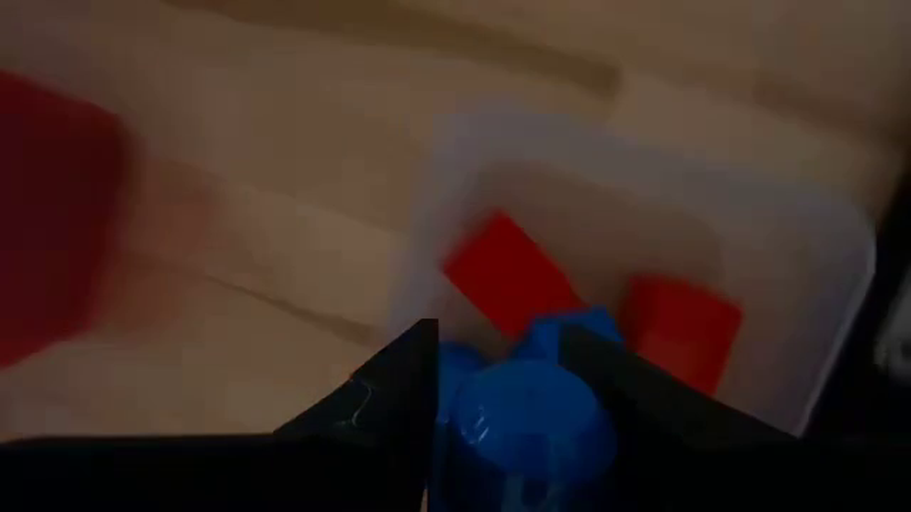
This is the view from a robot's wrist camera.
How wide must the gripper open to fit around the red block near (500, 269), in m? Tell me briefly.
Maybe 0.039 m.
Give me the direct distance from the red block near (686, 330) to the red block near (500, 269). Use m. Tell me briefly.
roughly 0.070 m
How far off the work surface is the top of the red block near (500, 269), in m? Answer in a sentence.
Its top is 0.041 m up.
